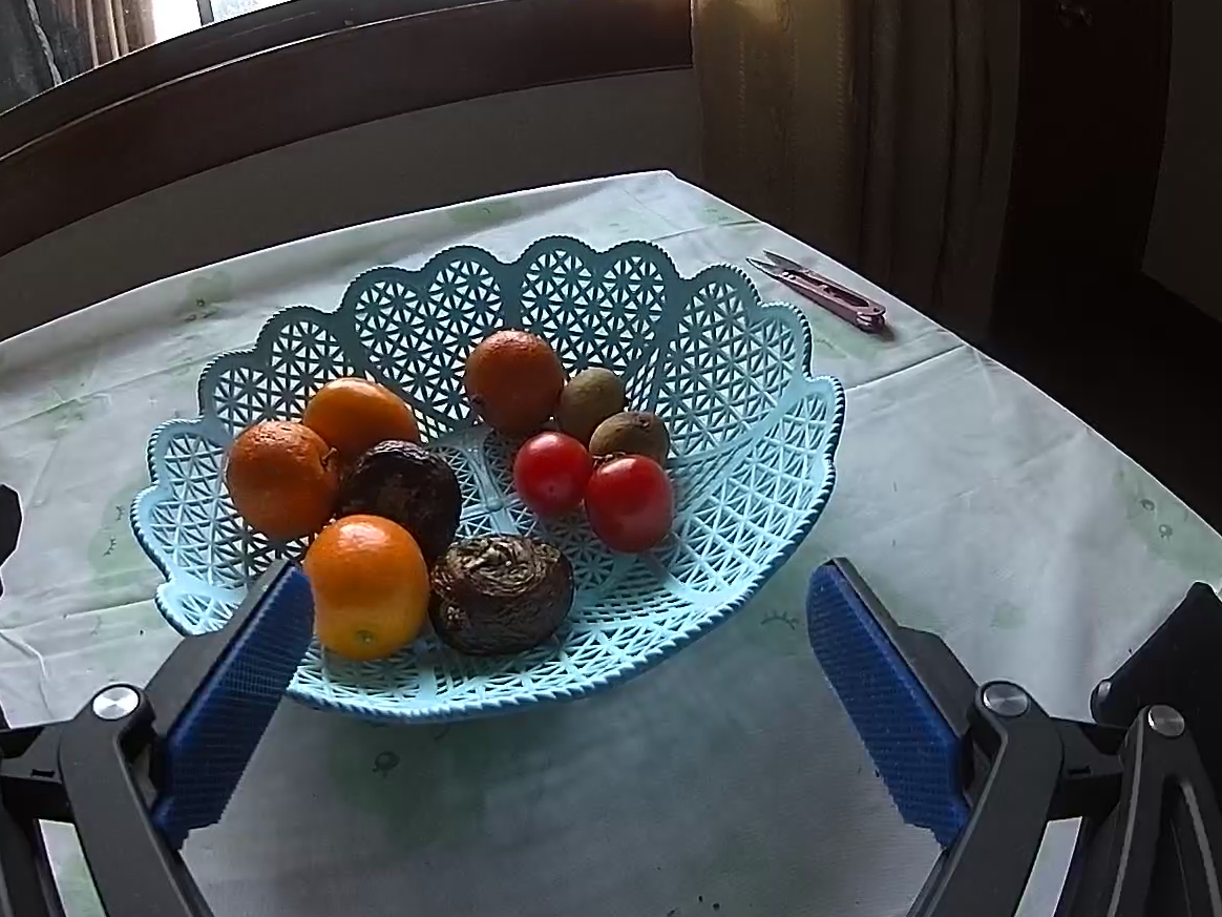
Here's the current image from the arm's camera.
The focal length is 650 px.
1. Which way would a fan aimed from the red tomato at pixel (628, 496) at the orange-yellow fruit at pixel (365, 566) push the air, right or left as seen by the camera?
left
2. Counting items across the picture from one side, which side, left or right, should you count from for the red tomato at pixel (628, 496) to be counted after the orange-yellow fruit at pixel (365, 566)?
left
